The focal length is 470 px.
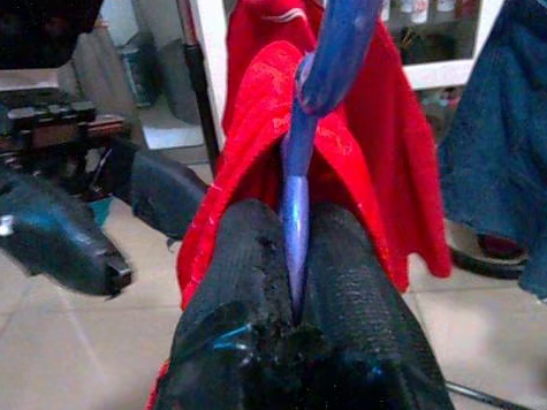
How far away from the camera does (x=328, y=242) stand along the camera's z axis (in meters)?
0.07

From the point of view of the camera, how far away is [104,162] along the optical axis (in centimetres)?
19.7

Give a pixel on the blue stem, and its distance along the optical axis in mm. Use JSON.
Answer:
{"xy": [341, 20], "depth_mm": 59}

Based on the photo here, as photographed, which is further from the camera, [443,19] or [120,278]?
[443,19]

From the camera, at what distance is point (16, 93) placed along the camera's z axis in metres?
0.17

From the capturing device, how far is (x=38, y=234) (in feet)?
0.43

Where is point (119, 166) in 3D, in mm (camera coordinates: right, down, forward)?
(-68, -17, 195)

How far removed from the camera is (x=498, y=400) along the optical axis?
90.5cm

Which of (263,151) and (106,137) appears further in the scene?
(106,137)

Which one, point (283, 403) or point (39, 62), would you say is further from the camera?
point (39, 62)

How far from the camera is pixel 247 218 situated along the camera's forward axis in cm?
7.8

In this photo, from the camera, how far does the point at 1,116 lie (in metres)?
0.16

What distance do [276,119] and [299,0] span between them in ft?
1.63

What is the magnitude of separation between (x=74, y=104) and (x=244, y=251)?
14.0 centimetres

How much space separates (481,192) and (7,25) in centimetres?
63.1

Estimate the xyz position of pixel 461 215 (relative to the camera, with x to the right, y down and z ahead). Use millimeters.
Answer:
(271, 16, 679)

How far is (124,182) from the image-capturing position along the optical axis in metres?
0.20
